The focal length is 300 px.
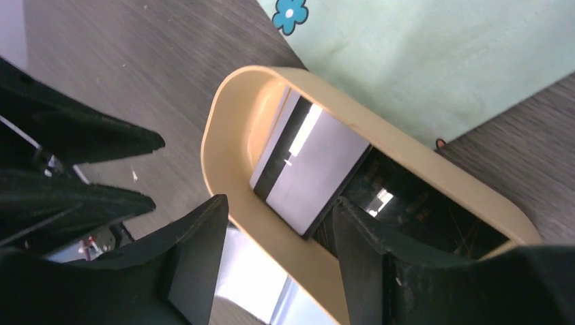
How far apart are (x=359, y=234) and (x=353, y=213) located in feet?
0.06

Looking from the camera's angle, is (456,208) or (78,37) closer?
(456,208)

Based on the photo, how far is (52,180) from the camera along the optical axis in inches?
5.77

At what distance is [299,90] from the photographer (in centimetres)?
13.8

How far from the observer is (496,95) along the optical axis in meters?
0.13

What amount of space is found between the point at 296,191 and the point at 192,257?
0.10 m

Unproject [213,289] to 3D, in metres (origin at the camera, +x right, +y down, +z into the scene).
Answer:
(-0.030, 0.051, 0.117)

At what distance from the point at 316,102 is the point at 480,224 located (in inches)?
3.75

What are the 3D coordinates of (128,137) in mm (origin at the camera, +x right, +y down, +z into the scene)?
(-104, -16, 190)

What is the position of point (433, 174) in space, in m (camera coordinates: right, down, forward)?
(0.060, 0.005, 0.122)

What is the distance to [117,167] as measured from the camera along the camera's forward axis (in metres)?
0.37

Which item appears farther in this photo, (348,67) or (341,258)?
(348,67)

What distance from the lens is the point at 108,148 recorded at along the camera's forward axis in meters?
0.20

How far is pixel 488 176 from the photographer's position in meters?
0.14

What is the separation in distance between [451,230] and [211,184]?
0.14 m

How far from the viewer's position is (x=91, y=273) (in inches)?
1.73

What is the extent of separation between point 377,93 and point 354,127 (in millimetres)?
43

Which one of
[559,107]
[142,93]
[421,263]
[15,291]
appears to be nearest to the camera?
[15,291]

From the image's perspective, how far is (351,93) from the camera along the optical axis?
169 millimetres

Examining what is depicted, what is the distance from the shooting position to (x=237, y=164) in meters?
0.21

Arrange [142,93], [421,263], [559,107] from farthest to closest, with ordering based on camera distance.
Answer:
[142,93]
[559,107]
[421,263]

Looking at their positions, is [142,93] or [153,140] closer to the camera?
[153,140]
